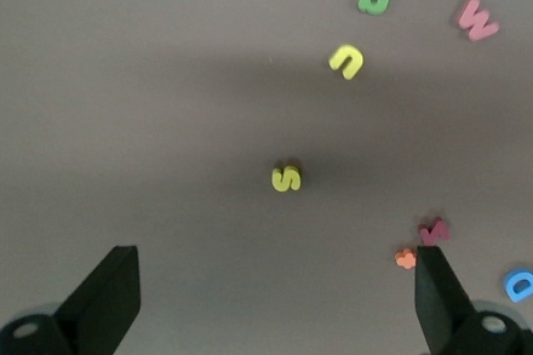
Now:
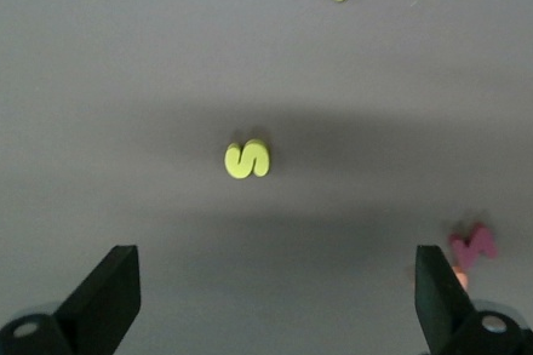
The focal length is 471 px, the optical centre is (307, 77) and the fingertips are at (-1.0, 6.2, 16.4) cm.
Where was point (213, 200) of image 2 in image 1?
[263, 207]
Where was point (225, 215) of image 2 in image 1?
[271, 215]
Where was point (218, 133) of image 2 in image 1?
[266, 162]
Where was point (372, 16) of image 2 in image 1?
[369, 88]
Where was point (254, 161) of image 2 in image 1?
[291, 181]
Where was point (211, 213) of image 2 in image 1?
[262, 214]
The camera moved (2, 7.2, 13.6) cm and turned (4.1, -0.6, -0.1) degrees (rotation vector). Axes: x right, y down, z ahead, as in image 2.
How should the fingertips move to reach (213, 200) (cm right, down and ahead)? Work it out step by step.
Same point in image 1: (263, 207)
Lens distortion: small
With the camera's turn undone = (263, 207) rotated by (-4.1, 0.6, 0.1) degrees = (267, 244)
Disparity in x = 267 - 213 = 54 px
Pixels from centre = 267 - 307 = -40 px
Depth = (focal length × move right - pixels from centre × move ahead) / disparity = (471 × 2 - (-40) × 13.6) / 54 = (942 - (-544)) / 54 = 1486 / 54 = 27.5 cm
Right of the camera = (x - centre x) × depth / focal length = (213 - 307) × 27.5 / 471 = -5.5 cm
Down from the camera = (y - centre y) × depth / focal length = (200 - 77) × 27.5 / 471 = 7.2 cm
Offset = (right, down, depth) - fingertips = (-5.5, 7.2, 27.5) - (-1.0, 6.2, 16.4) = (-4.5, 1.0, 11.1) cm
Between the fingers? no
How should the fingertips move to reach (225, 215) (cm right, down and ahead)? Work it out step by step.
Same point in image 1: (271, 215)
Lens distortion: small
With the camera's turn undone = (271, 215) rotated by (-4.1, 0.6, 0.1) degrees = (275, 252)
Disparity in x = 275 - 225 = 50 px
Pixels from centre = 275 - 307 = -32 px
Depth = (focal length × move right - pixels from centre × move ahead) / disparity = (471 × 2 - (-32) × 13.6) / 50 = (942 - (-435.2)) / 50 = 1377.2 / 50 = 27.5 cm
Right of the camera = (x - centre x) × depth / focal length = (225 - 307) × 27.5 / 471 = -4.8 cm
Down from the camera = (y - centre y) × depth / focal length = (215 - 77) × 27.5 / 471 = 8.1 cm
Offset = (right, down, depth) - fingertips = (-4.8, 8.1, 27.5) - (-1.0, 6.2, 16.4) = (-3.8, 1.9, 11.1) cm
Between the fingers? no
